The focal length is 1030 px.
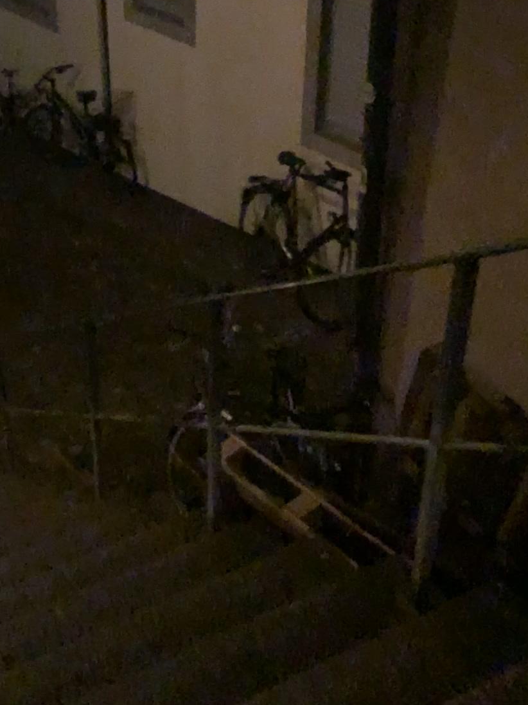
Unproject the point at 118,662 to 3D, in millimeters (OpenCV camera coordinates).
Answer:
(-352, 752, 2463)

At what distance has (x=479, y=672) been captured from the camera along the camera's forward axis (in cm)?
205

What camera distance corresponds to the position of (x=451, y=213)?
397 centimetres

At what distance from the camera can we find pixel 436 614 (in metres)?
2.24

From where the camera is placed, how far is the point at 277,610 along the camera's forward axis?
98.3 inches

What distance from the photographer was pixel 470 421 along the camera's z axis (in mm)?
4121

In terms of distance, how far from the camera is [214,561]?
3.08 metres

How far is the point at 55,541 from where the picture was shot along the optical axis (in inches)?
148

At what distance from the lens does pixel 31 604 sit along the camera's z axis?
3069 mm

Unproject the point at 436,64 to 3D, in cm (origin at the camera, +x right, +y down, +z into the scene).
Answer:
(62, -104, 380)

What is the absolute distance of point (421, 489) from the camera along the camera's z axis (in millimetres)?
2232

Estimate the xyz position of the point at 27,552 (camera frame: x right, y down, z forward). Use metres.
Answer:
(-0.87, 0.73, 3.72)
